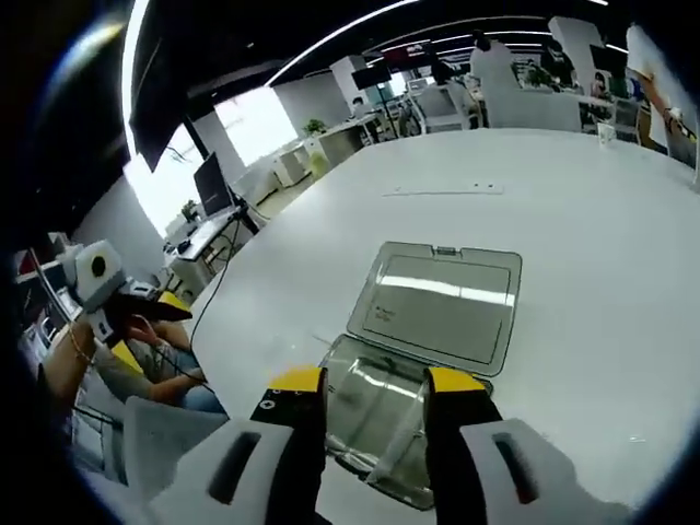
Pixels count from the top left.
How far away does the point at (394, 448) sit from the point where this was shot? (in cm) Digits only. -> 14.2
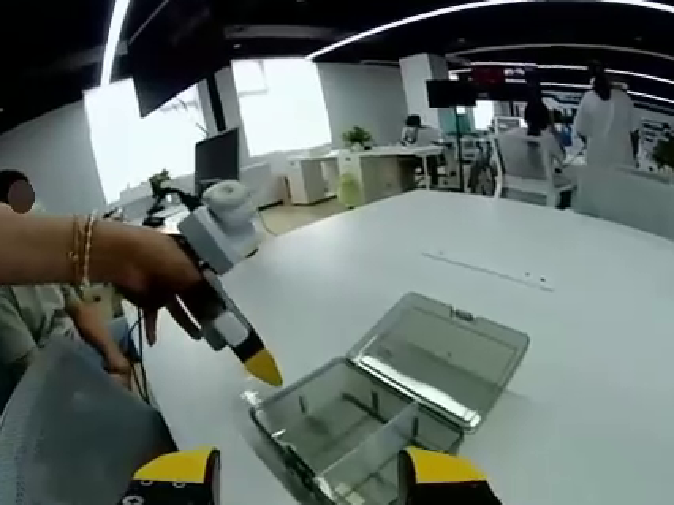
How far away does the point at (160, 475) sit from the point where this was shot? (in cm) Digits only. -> 6.8
